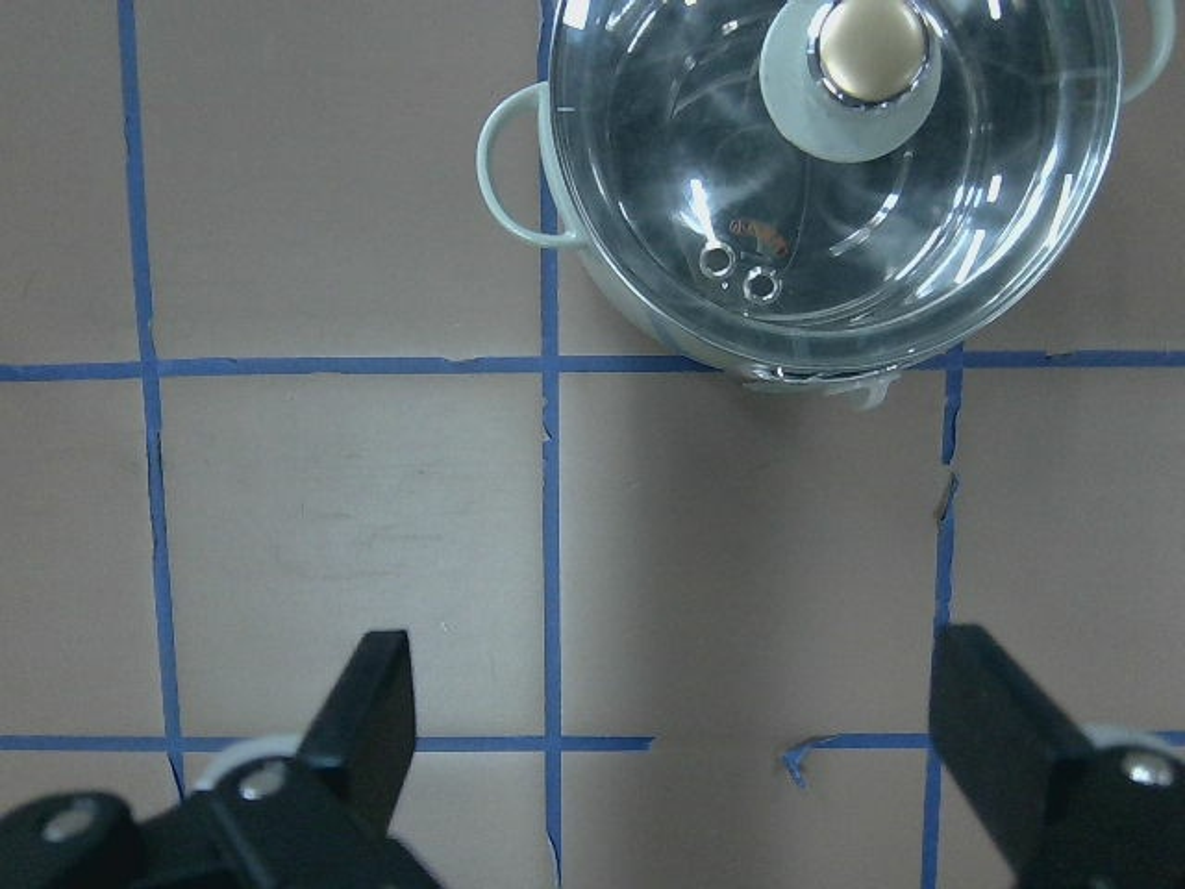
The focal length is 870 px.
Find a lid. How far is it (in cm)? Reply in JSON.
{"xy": [828, 184], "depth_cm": 45.5}
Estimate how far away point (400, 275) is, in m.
0.506
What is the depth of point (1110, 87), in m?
0.359
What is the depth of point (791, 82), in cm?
32.7
